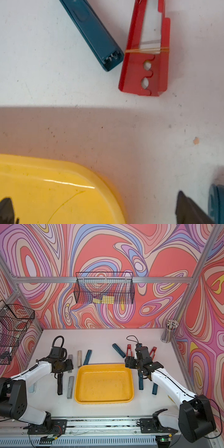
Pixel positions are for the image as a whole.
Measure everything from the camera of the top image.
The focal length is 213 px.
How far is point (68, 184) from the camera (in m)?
0.233
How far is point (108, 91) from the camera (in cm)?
24.5
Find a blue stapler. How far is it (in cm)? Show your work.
Pixel: (85, 18)
Opposite edges: (75, 25), (94, 13)
Size in pixels = sqrt((94 - 75)^2 + (25 - 13)^2) = 22 px
Real size ≈ 2.5 cm
Depth = focal length * real size / size in pixels = 213 * 2.5 / 22 = 24.2 cm
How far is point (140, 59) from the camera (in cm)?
23.6
